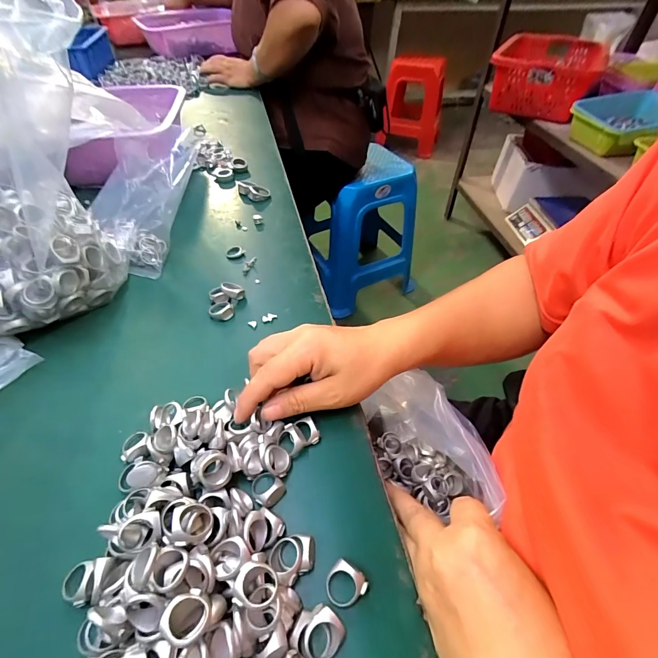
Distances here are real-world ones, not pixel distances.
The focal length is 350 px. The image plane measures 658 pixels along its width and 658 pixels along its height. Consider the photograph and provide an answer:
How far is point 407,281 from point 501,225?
0.468m

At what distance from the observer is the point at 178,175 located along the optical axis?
1.382 feet

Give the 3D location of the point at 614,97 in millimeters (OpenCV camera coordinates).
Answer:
(727, -591, 902)

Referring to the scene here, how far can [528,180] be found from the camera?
49.31 inches

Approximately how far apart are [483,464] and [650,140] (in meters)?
0.949

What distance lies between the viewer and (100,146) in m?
0.484

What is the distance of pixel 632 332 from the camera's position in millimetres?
182

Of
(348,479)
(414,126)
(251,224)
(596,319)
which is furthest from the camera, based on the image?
(414,126)

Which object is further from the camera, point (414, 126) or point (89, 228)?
point (414, 126)

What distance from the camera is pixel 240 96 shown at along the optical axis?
82.2 centimetres

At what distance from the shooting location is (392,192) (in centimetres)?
108.8

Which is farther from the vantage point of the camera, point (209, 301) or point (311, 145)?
point (311, 145)

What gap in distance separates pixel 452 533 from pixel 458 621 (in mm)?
40

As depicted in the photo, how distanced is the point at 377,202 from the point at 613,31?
169.9 cm

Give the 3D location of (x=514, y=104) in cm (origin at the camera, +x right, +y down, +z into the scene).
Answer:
(53.4, -64.6, 102.0)

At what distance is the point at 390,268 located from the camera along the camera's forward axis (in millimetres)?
1272

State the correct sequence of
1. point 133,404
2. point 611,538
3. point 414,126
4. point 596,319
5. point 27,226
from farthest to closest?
point 414,126, point 27,226, point 133,404, point 596,319, point 611,538

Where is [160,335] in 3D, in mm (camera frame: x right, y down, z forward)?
(-166, 7, 350)

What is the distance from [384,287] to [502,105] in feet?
2.229

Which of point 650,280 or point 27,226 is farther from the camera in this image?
point 27,226

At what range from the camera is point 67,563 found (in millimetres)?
222

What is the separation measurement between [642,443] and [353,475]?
0.167m

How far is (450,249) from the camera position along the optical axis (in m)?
1.625
